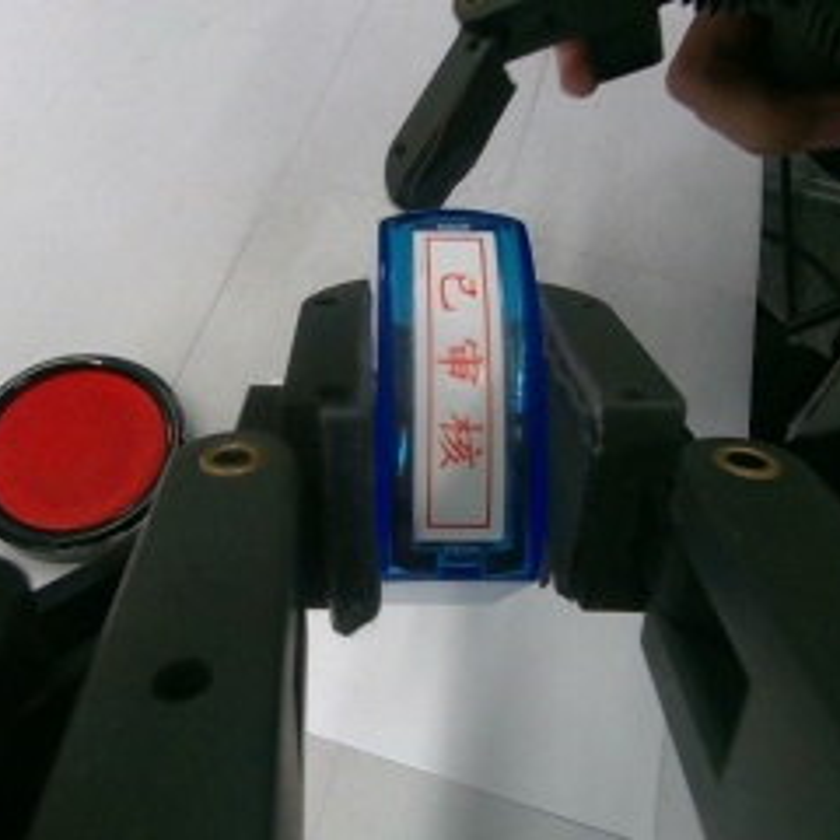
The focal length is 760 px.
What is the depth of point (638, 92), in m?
0.355
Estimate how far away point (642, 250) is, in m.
0.308
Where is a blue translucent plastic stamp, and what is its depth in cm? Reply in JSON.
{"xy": [460, 358], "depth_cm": 10.2}
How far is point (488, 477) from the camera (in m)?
0.101
